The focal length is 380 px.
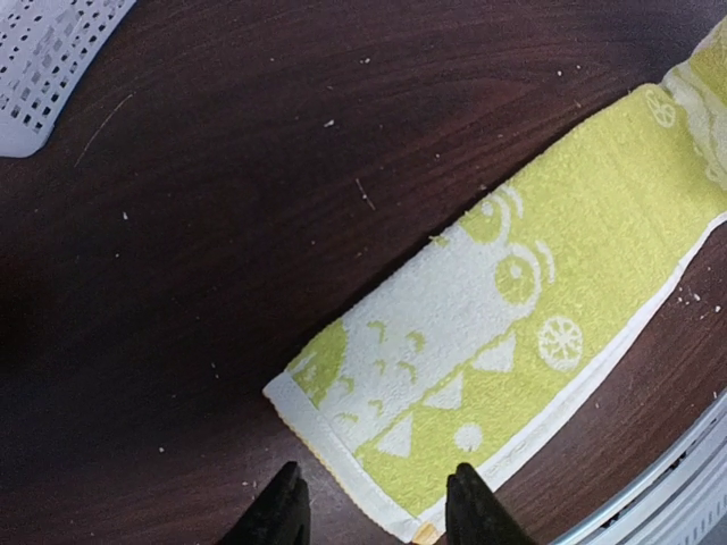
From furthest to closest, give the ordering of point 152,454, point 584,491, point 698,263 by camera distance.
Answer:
point 698,263, point 584,491, point 152,454

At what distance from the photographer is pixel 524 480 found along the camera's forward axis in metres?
0.189

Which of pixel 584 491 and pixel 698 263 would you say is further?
pixel 698 263

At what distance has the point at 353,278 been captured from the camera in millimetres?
186

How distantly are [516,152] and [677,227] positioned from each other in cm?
13.6

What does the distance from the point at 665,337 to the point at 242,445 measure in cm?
27.1

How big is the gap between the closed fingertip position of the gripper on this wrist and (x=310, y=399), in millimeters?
79

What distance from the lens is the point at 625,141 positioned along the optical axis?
0.206 meters

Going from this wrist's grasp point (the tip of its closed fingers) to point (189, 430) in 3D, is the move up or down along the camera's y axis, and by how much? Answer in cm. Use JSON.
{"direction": "down", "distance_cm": 2.3}

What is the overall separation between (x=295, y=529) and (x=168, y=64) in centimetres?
24.3

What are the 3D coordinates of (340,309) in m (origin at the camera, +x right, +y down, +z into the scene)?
(-0.016, 0.012, 0.185)

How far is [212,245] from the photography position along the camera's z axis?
180mm

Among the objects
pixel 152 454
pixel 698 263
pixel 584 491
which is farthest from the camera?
pixel 698 263

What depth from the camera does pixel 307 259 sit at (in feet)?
0.606

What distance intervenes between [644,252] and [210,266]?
25.4cm

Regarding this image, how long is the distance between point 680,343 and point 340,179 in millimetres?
254

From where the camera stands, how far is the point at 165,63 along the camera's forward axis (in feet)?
0.598

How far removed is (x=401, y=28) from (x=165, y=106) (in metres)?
0.149

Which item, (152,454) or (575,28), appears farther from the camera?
(575,28)

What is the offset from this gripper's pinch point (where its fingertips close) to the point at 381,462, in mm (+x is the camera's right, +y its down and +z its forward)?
(3, 35, 81)

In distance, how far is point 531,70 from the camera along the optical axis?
8.17 inches

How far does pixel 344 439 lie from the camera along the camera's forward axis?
0.173 m

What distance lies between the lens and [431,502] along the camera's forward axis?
6.99 inches

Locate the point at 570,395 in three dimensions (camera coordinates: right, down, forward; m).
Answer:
(0.112, 0.063, 0.191)

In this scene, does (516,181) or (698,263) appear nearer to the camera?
(516,181)

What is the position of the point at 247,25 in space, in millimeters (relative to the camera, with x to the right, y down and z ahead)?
(-77, -159, 189)

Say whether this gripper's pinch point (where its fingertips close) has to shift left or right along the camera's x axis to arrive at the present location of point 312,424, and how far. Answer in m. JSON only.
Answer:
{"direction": "left", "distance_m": 0.028}
